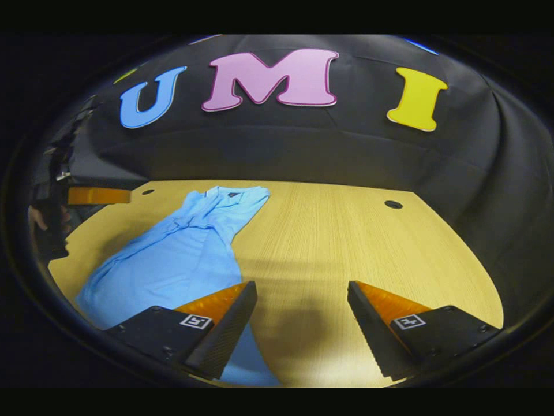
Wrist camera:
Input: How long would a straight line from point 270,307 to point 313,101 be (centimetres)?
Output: 53.4 centimetres
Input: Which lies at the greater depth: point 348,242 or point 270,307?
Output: point 348,242
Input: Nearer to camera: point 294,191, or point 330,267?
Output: point 330,267
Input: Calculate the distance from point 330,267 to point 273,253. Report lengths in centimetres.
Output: 10.2 centimetres
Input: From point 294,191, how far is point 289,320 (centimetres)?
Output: 43.7 centimetres
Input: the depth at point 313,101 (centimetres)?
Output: 38.9 centimetres
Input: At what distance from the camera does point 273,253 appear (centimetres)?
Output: 29.7 centimetres
